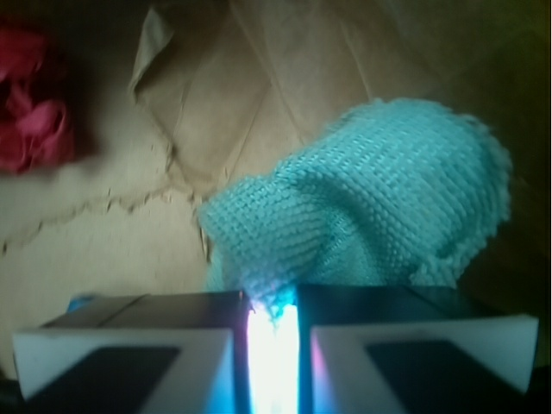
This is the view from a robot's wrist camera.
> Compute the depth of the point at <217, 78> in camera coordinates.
It's about 12.5 cm away.
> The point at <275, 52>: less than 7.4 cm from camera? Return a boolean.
False
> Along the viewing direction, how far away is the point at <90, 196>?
It's roughly 11.9 cm from the lens.
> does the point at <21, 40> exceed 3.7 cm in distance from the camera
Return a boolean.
True
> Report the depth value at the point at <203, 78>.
It's about 12.4 cm away.
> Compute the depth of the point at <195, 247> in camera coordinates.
It's 12.1 cm away.
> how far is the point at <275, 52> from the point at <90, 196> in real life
Somewhere around 10.2 cm.
